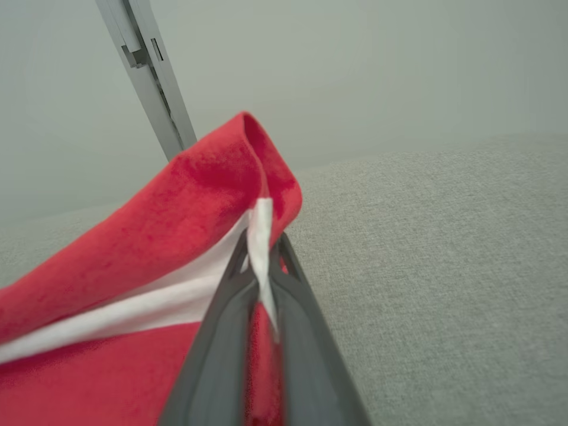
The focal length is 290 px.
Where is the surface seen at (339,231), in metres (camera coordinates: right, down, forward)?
(0.041, 0.013, 0.224)

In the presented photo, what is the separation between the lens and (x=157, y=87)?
512 millimetres

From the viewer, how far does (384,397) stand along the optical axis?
0.14 meters

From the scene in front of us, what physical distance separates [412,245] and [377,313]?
0.06 m

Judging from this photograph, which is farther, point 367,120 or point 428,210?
point 367,120

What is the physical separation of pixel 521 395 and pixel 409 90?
53.4 centimetres

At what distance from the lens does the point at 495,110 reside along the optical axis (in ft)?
1.94

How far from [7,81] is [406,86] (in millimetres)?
722

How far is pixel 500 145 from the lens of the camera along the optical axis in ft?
0.99

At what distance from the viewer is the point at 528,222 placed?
8.24 inches

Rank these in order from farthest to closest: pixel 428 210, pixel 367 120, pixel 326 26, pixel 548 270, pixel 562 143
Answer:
pixel 367 120, pixel 326 26, pixel 562 143, pixel 428 210, pixel 548 270

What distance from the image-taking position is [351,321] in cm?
16.6

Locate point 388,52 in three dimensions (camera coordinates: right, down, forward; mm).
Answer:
(177, -273, 513)

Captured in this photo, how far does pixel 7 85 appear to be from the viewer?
467 millimetres

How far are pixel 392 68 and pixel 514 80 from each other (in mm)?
232

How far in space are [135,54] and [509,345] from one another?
591mm

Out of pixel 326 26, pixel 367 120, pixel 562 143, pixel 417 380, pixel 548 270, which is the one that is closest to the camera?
pixel 417 380

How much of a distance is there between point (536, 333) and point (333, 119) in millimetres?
485

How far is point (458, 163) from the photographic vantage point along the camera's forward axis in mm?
284

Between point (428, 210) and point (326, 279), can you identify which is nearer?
point (326, 279)

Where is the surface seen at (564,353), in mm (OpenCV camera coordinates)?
(129, 65, 142)

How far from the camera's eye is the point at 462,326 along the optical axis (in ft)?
0.52
